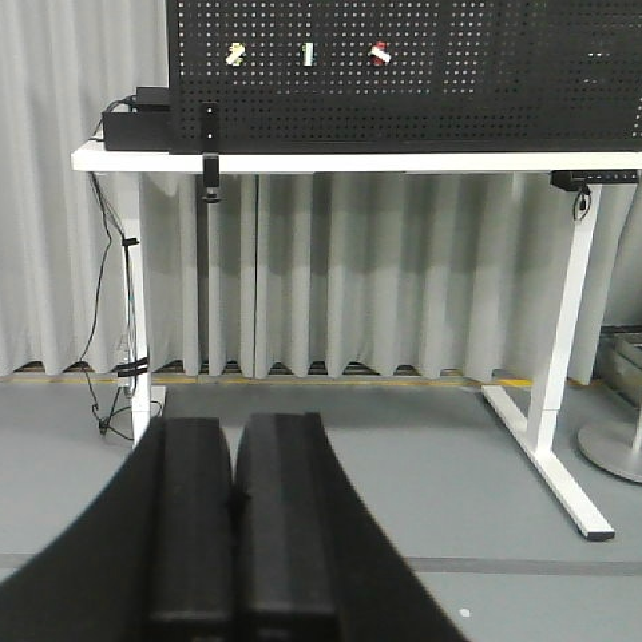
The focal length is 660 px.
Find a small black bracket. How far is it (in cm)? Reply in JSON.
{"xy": [211, 181], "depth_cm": 120.8}
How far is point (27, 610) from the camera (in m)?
0.066
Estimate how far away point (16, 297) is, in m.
2.089
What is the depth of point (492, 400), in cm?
201.4
